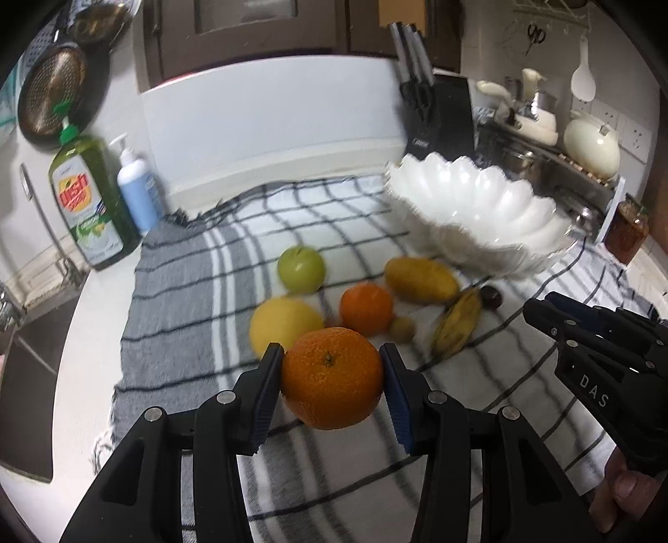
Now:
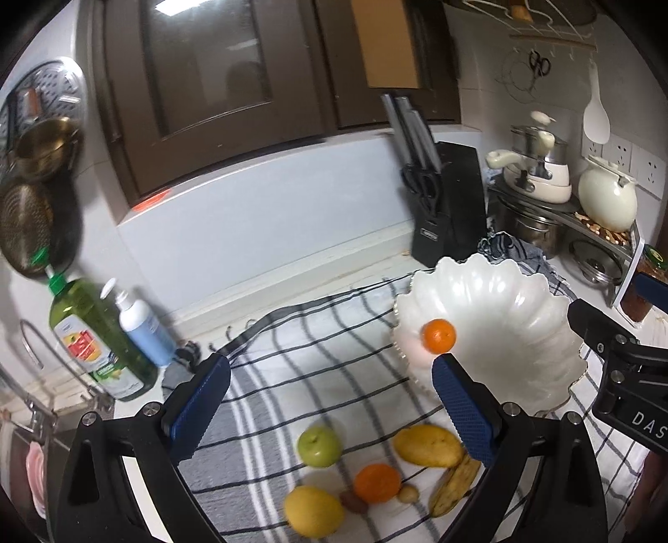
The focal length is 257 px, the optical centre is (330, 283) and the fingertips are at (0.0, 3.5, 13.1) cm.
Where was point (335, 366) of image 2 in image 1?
[324, 221]
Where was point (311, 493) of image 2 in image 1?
[286, 300]
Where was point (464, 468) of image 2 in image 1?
[465, 302]
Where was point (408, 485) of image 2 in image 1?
[402, 318]
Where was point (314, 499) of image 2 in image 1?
[290, 305]
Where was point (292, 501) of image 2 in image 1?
[262, 306]
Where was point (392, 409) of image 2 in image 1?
[380, 255]
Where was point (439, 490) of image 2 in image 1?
[439, 324]
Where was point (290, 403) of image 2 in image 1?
[273, 247]
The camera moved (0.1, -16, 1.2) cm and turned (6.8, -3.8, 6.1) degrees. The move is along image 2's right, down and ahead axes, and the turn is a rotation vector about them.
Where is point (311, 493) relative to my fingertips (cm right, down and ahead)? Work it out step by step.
Same point in image 1: (286, 300)
Lens distortion: too large to triangulate
Estimated depth ≈ 18.1 cm
Right of the camera ≈ -1.8 cm
Down from the camera ≈ 19.7 cm
Offset = (right, down, depth) − fingertips = (-1.8, 19.7, 18.1) − (0.0, 3.5, 13.1) = (-1.8, 16.2, 5.0) cm
If I closed now, would that point be between the fingertips? no
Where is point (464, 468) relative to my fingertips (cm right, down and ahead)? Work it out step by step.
Same point in image 1: (465, 302)
Lens distortion: too large to triangulate
Estimated depth ≈ 18.5 cm
Right of the camera ≈ 13.6 cm
Down from the camera ≈ 18.7 cm
Offset = (right, down, depth) − fingertips = (13.6, 18.7, 18.5) − (0.0, 3.5, 13.1) = (13.6, 15.2, 5.4) cm
If I closed now, would that point be between the fingertips? no
